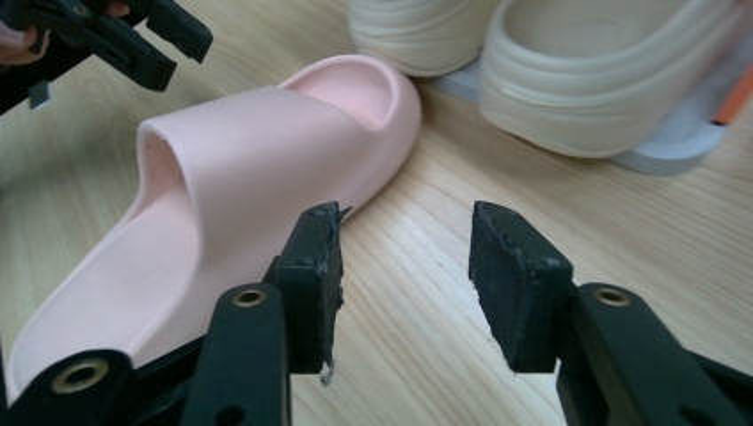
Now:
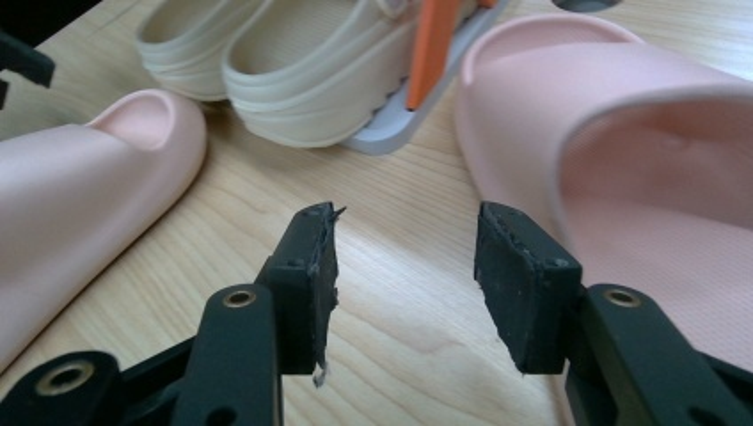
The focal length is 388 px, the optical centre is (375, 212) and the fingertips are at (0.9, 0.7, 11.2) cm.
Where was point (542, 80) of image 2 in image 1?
out of view
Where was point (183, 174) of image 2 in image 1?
[396, 163]
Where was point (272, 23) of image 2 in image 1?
out of view
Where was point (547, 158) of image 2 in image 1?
out of view
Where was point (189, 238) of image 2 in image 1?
[396, 240]
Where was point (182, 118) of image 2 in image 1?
[404, 94]
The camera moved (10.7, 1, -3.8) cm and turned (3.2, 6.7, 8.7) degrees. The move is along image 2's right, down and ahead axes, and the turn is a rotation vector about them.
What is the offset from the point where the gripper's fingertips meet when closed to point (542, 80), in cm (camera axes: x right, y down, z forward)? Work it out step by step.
In image 1: out of view, so can't triangulate
Depth by eye ~ 15.0 cm
Right of the camera = (x - centre x) * depth / focal length = (542 - 375) * 15.0 / 388 = 6.5 cm
Down from the camera = (y - centre y) * depth / focal length = (80 - 212) * 15.0 / 388 = -5.1 cm
Offset = (right, down, depth) - fingertips = (6.5, -5.1, 15.0) - (0.9, 0.7, 11.2) = (5.6, -5.8, 3.8) cm
Would closing now pinch that exact spot? no
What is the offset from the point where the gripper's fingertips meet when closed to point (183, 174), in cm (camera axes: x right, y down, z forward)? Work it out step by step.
In image 1: (396, 163)
Lens distortion: small
With the camera's turn undone = (396, 163) rotated by (-3.2, -6.7, -8.7) degrees = (345, 186)
Shift in x = 345 - 183 = 162 px
Pixels from centre = 345 - 375 = -30 px
Depth = (focal length * move right - pixels from centre * move ahead) / shift = (388 * 10.7 - (-30) * (-3.8)) / 162 = (4151.6 - 114) / 162 = 4037.6 / 162 = 24.9 cm
Right of the camera = (x - centre x) * depth / focal length = (183 - 375) * 24.9 / 388 = -12.3 cm
Down from the camera = (y - centre y) * depth / focal length = (174 - 212) * 24.9 / 388 = -2.4 cm
Offset = (right, down, depth) - fingertips = (-12.3, -2.4, 24.9) - (0.9, 0.7, 11.2) = (-13.2, -3.1, 13.7) cm
Would closing now pinch that exact spot? no
